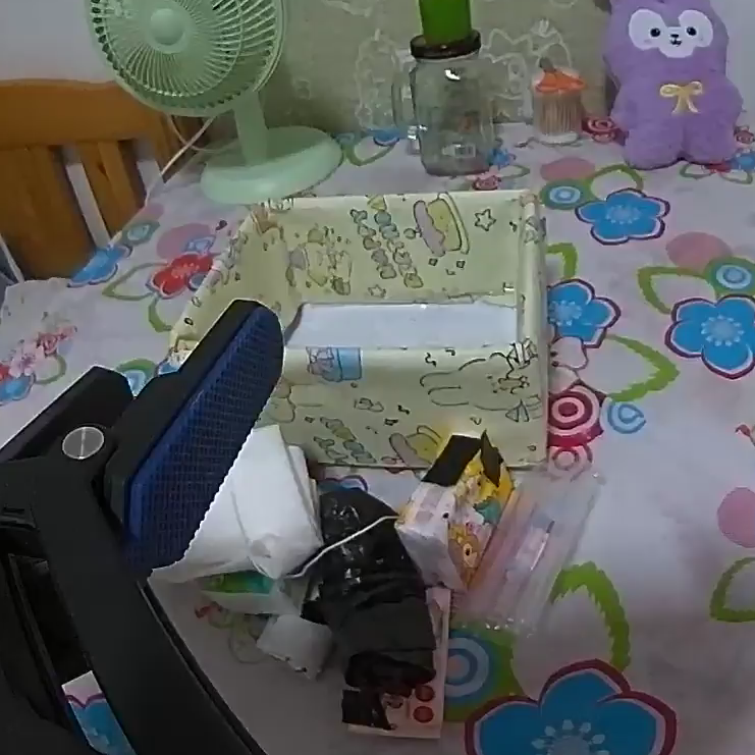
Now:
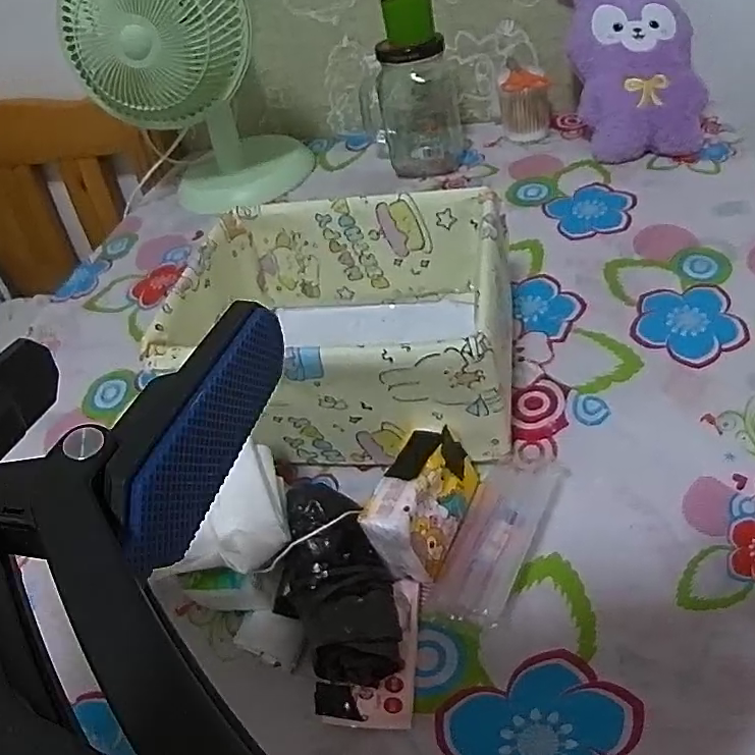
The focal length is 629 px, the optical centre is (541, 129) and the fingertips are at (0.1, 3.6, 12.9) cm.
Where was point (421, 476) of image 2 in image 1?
[460, 481]
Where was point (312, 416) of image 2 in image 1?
[345, 417]
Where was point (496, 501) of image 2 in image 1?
[531, 508]
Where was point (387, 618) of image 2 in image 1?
[420, 626]
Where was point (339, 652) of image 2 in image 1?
[372, 660]
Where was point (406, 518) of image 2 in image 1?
[444, 524]
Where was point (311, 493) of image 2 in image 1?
[346, 498]
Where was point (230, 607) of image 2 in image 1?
[254, 611]
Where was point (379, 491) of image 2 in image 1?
[417, 497]
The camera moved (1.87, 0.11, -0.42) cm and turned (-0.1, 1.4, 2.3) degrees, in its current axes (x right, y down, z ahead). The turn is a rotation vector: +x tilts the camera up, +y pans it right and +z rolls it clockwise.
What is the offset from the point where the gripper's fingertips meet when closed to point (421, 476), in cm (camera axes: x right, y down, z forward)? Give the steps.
Same point in image 1: (460, 481)
Lens distortion: too large to triangulate
Estimated depth ≈ 25.4 cm
Right of the camera ≈ -5.5 cm
Down from the camera ≈ 15.9 cm
From the fingertips = (right, down, depth) − fingertips = (-5.5, 15.9, 25.4) − (0.1, 3.6, 12.9) = (-5.6, 12.3, 12.5) cm
Would closing now pinch that exact spot? no
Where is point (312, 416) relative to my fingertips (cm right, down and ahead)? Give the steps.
Same point in image 1: (345, 417)
Lens distortion: too large to triangulate
Estimated depth ≈ 29.1 cm
Right of the camera ≈ -12.1 cm
Down from the camera ≈ 15.1 cm
From the fingertips = (right, down, depth) − fingertips = (-12.1, 15.1, 29.1) − (0.1, 3.6, 12.9) = (-12.2, 11.5, 16.2) cm
Would closing now pinch that exact spot? no
